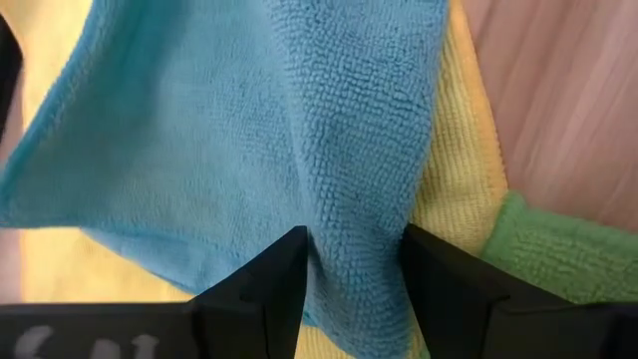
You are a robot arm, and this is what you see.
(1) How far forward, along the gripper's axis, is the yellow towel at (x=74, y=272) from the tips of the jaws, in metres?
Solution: Approx. 0.072 m.
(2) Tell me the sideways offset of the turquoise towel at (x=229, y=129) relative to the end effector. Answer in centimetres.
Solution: Something like 5.0 cm left.
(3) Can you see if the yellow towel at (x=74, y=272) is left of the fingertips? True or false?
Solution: True
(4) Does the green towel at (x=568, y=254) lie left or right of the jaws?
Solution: Right, no doubt.
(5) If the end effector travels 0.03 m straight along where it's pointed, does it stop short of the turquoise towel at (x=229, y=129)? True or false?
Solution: True
